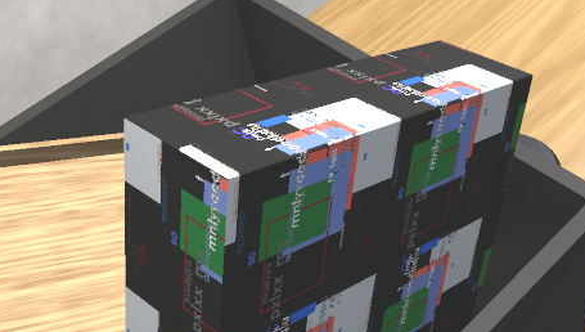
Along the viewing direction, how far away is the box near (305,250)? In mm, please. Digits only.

325

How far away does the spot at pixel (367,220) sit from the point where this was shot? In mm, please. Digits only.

349

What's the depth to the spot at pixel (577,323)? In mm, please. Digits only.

474

